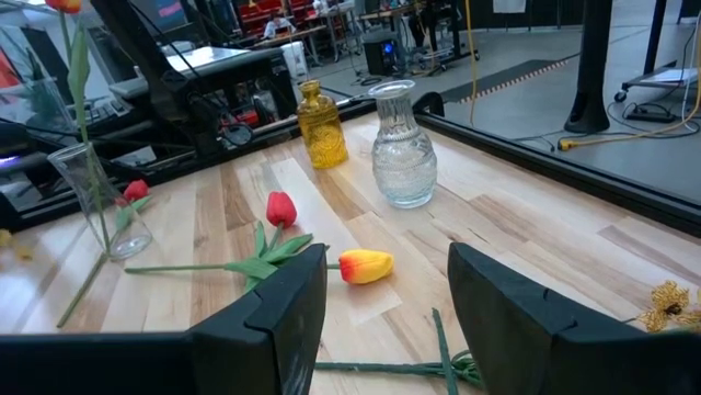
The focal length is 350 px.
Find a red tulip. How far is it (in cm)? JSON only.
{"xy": [280, 214], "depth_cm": 40.8}
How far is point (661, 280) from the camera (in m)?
0.252
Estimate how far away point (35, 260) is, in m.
0.495
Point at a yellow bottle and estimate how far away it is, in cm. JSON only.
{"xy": [318, 110], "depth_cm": 52.7}
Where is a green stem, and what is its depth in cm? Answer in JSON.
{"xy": [129, 270], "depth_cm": 41.6}
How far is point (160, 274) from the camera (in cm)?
39.7
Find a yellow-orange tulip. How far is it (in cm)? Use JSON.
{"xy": [366, 264], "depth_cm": 30.3}
